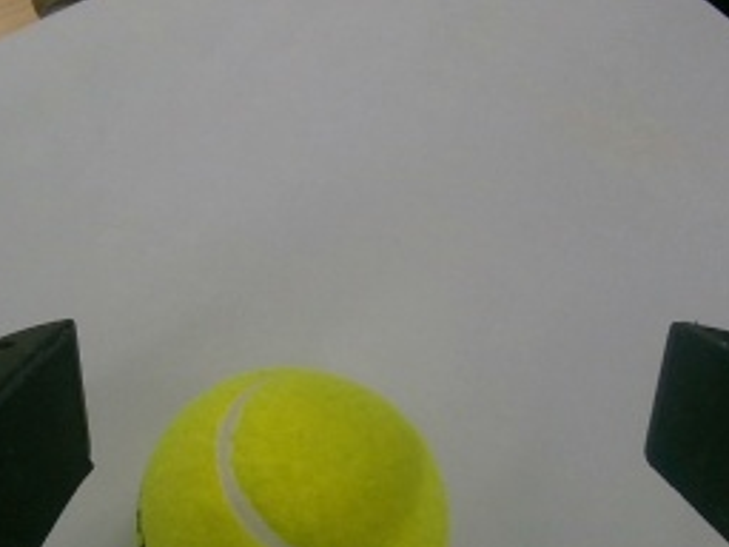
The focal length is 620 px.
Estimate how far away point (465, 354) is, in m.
0.202
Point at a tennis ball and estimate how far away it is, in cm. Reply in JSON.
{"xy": [294, 505], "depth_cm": 10.7}
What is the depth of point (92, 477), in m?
0.161
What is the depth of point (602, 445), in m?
0.201
